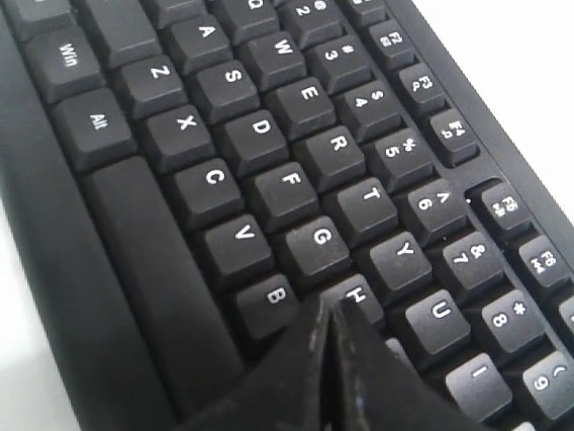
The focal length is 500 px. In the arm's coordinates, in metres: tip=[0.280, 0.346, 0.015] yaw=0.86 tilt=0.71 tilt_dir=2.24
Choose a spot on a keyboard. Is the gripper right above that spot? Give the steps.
Keyboard: pixel (351, 172)
Spot straight below the gripper: (324, 363)
Gap right in the picture: about 0.008 m
Gap up in the picture: about 0.055 m
Picture right, in the arm's axes = (cos(yaw), sin(yaw)) = (cos(0.86), sin(0.86)) = (0.652, 0.758)
Picture up, in the arm's axes = (-sin(yaw), cos(yaw)) = (-0.758, 0.652)
Move = gap right * picture right + gap up * picture up = 0.008 * (0.652, 0.758) + 0.055 * (-0.758, 0.652) = (-0.036, 0.042) m
Target = tip + move = (0.280, 0.346) + (-0.036, 0.042) = (0.244, 0.388) m
Length of the move = sqrt((-0.036)^2 + 0.042^2) = 0.055 m
Lined up (within 0.02 m)? 0.055 >= 0.02, so no
